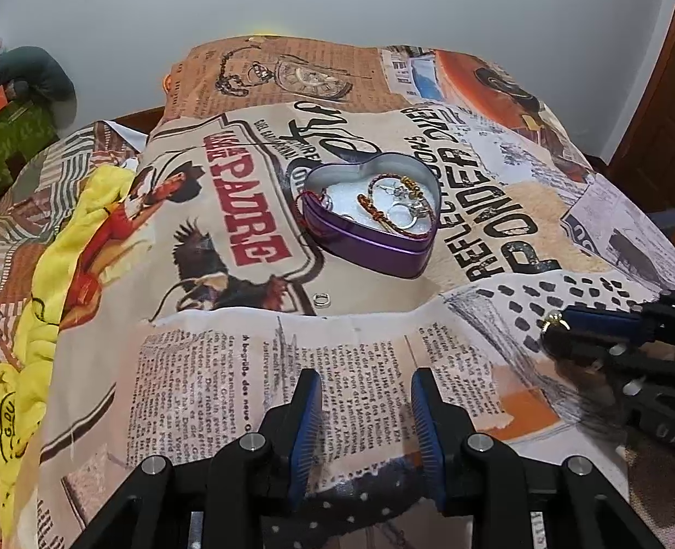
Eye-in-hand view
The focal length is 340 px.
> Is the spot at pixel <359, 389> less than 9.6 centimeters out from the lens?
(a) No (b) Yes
(a) No
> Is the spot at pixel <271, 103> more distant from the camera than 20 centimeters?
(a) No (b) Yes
(b) Yes
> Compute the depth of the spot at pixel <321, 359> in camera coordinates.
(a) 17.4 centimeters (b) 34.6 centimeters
(a) 17.4 centimeters
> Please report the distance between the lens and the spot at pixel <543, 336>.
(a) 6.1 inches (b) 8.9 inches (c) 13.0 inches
(a) 6.1 inches
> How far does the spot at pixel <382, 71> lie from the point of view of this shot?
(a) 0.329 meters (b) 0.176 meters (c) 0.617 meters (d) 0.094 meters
(c) 0.617 meters
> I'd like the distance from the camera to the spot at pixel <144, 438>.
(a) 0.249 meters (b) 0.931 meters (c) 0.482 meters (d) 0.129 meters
(d) 0.129 meters
